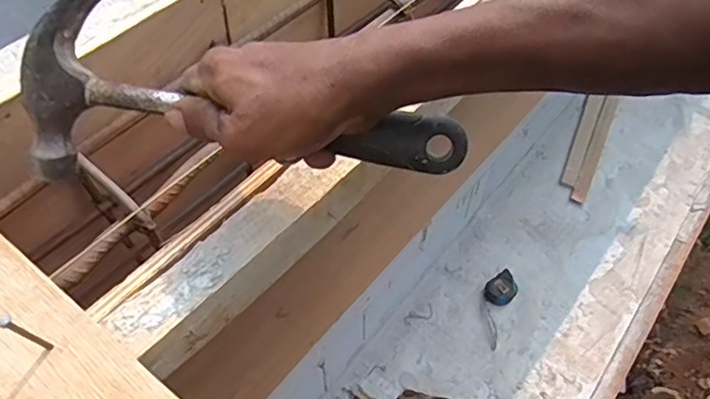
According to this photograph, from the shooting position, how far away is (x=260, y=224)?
0.37 m

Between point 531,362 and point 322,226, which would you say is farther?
point 531,362

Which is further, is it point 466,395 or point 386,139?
point 466,395

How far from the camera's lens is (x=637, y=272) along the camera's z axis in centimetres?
134.1

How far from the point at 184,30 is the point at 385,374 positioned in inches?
35.76

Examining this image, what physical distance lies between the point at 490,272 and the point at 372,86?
3.763 ft

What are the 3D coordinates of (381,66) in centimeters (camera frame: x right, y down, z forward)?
(1.3, -6.1, 26.4)

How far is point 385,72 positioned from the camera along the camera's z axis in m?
0.27

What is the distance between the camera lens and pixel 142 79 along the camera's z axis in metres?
0.49

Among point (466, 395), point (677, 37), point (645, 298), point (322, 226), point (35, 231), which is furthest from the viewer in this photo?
point (645, 298)

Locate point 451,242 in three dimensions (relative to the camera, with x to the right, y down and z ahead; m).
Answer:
(0.239, 0.105, 1.372)

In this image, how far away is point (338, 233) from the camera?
545 millimetres

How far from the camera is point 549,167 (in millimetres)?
1480

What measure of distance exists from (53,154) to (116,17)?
16.4 centimetres

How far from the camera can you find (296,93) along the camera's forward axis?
0.27 meters

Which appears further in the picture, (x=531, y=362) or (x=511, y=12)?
(x=531, y=362)

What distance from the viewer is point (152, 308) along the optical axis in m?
0.33

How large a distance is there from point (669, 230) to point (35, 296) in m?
1.44

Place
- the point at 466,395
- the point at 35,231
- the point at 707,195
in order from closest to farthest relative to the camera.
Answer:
1. the point at 35,231
2. the point at 466,395
3. the point at 707,195

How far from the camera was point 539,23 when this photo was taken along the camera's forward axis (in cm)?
24.9

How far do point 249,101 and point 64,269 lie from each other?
202 mm

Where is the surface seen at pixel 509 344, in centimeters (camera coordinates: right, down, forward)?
(34.7, 32.4, 124.1)

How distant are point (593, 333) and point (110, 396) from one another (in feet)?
3.90
